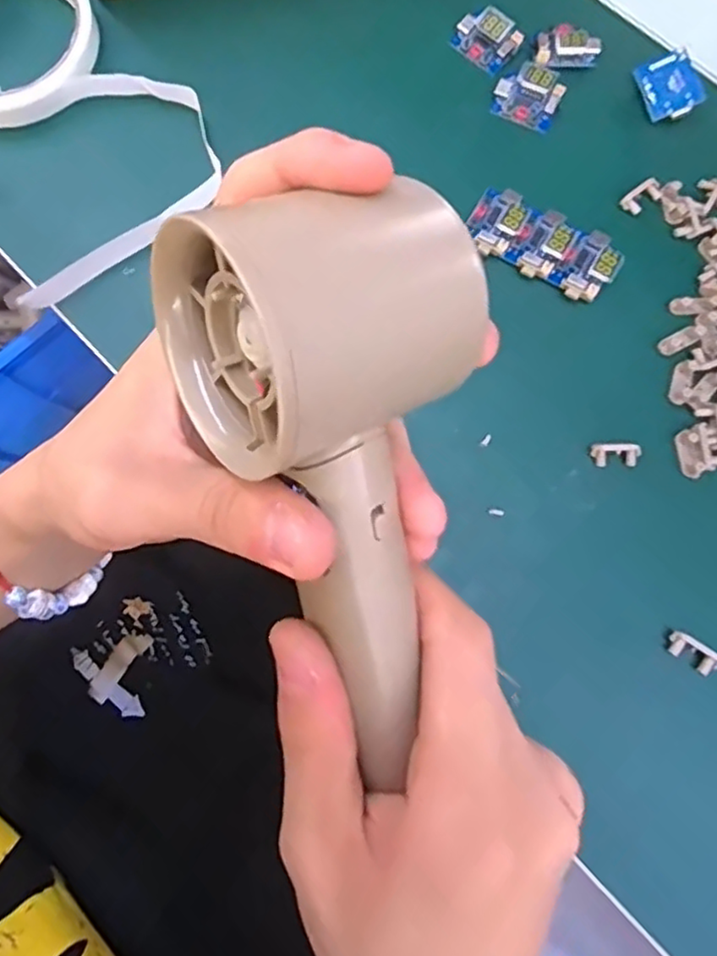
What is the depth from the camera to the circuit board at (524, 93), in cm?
31.0
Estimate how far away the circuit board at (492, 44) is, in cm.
31.8
